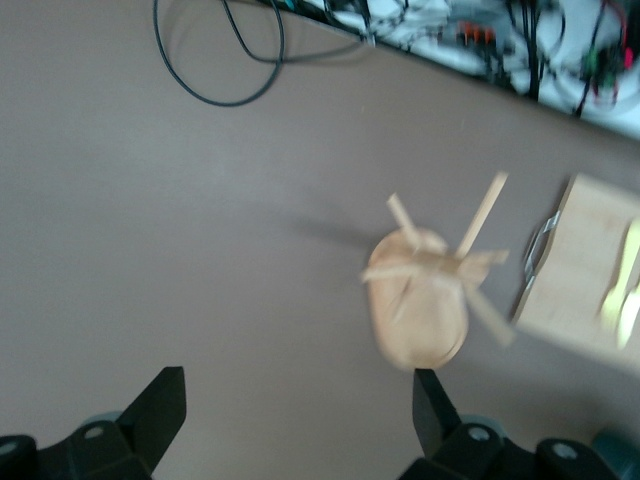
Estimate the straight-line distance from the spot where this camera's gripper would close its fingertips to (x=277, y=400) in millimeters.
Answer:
493

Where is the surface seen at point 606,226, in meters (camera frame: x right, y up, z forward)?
(0.428, 0.027, 0.580)

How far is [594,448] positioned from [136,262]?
776mm

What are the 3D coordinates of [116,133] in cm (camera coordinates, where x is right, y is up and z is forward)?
(-32.7, 17.5, 60.9)

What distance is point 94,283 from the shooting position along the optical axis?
617 mm

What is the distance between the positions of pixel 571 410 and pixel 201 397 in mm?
588

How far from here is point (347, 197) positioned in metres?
0.60

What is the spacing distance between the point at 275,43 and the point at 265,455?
653mm

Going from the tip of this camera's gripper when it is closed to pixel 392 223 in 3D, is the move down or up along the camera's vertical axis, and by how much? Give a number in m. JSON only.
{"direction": "up", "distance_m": 0.094}

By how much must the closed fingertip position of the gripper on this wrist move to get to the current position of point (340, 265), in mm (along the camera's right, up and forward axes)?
(37, 29, 443)

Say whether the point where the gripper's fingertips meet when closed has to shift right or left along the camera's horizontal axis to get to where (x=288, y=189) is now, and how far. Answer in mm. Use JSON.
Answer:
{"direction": "left", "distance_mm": 44}

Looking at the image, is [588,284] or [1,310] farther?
[1,310]

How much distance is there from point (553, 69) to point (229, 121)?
0.51 meters

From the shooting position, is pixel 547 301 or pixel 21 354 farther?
pixel 21 354

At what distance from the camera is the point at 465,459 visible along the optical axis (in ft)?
0.31

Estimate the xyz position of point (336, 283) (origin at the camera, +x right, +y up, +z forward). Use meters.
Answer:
(0.021, -0.061, 0.608)

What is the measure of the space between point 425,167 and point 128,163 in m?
0.47

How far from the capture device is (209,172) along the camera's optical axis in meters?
0.61

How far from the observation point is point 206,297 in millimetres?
614

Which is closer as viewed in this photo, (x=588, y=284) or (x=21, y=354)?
(x=588, y=284)

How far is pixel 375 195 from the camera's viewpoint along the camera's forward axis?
1.977 ft

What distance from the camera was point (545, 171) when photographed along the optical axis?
1.952 feet

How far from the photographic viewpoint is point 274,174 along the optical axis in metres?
0.60

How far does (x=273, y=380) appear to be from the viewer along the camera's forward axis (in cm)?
61.5

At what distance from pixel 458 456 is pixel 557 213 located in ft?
1.96
